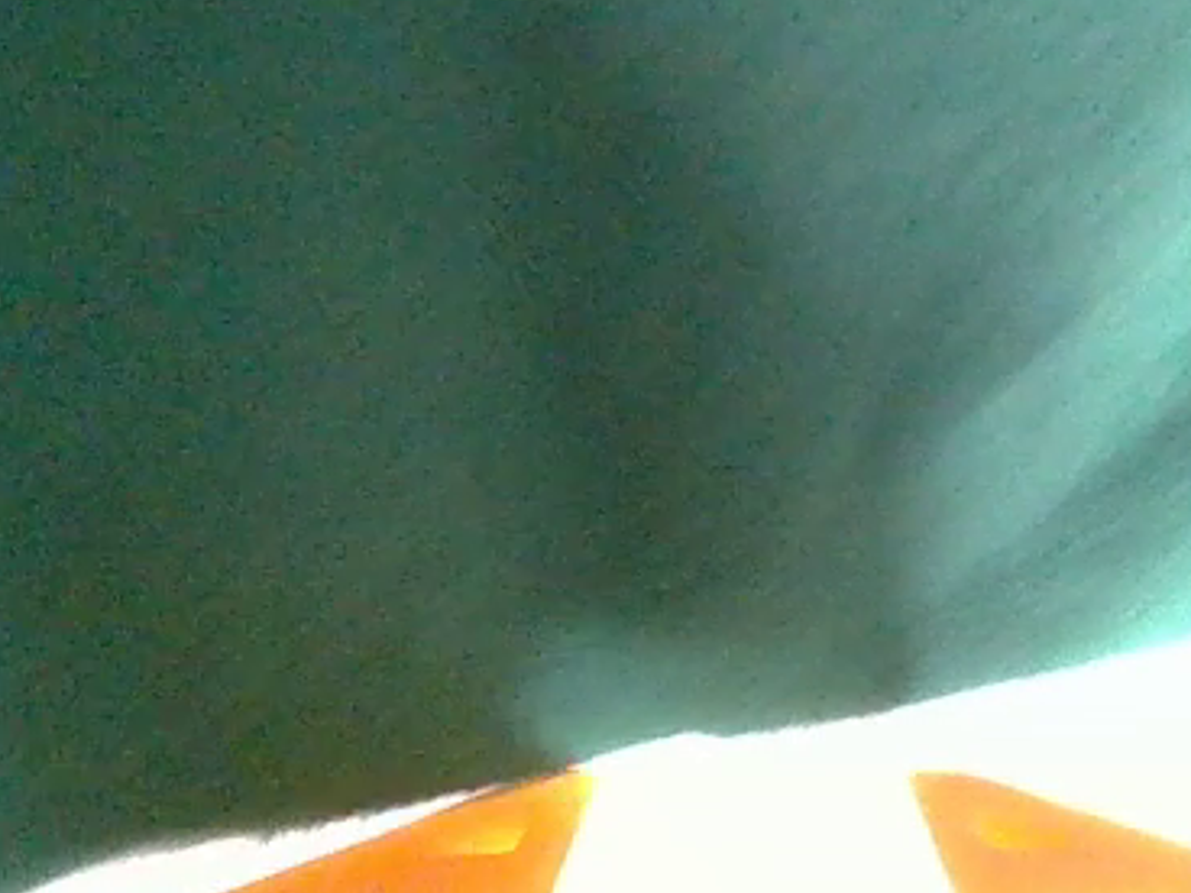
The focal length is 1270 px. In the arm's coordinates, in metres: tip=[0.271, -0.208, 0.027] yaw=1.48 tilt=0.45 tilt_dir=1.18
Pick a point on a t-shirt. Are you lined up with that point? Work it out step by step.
T-shirt: pixel (658, 169)
Spot straight below the gripper: (715, 753)
Offset right in the picture ~ -0.001 m
Offset up in the picture ~ 0.049 m
Picture right, in the arm's axes = (cos(yaw), sin(yaw)) = (cos(1.48), sin(1.48)) = (0.091, 0.996)
Picture up, in the arm's axes = (-sin(yaw), cos(yaw)) = (-0.996, 0.091)
Move = offset right * picture right + offset up * picture up = -0.001 * (0.091, 0.996) + 0.049 * (-0.996, 0.091) = (-0.049, 0.003) m
Goal = tip + move = (0.271, -0.208) + (-0.049, 0.003) = (0.222, -0.205) m
Length of the move = sqrt((-0.049)**2 + 0.003**2) = 0.049 m
Lined up (within 0.02 m)? 0.049 >= 0.02, so no
